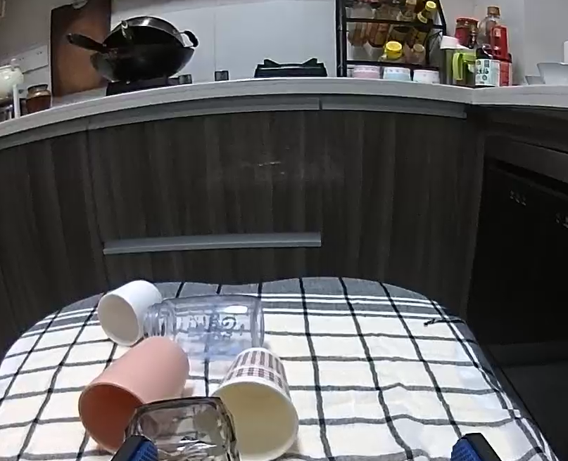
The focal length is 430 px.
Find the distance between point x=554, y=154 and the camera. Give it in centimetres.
Roughly 66 cm.

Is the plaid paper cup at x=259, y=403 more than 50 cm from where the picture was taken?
No

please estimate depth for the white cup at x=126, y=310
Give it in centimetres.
The camera is 48 cm from the white cup at x=126, y=310.

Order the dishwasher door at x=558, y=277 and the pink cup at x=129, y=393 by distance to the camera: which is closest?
The closer one is the pink cup.

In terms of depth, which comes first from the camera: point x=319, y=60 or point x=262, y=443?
I'd say point x=262, y=443.

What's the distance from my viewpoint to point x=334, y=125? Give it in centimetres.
About 103 cm from the camera.

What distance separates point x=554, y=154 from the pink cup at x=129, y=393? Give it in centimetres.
75 cm or so.

